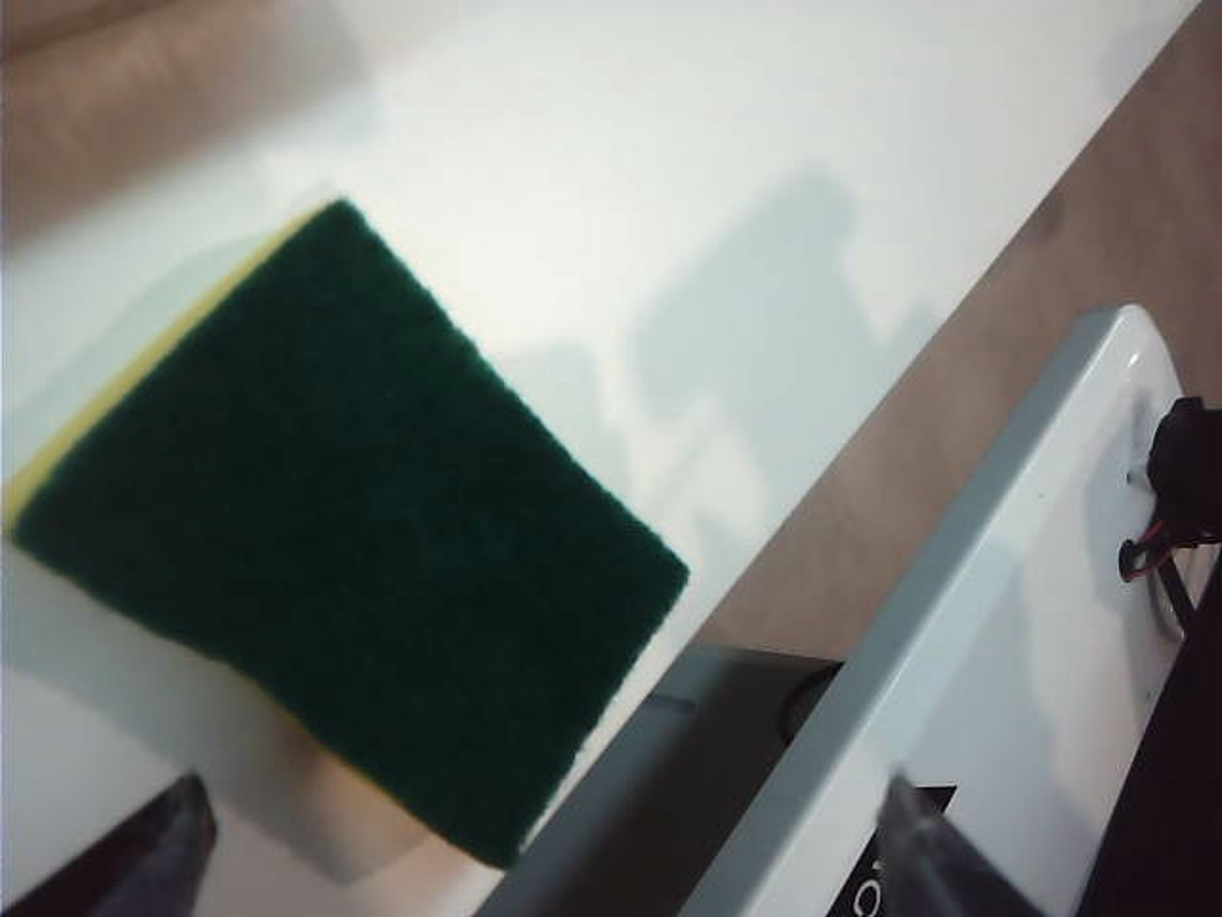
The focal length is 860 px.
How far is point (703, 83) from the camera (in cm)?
22.5
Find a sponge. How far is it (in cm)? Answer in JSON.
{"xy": [312, 491], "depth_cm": 13.4}
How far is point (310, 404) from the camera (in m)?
0.134
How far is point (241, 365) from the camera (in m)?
0.127
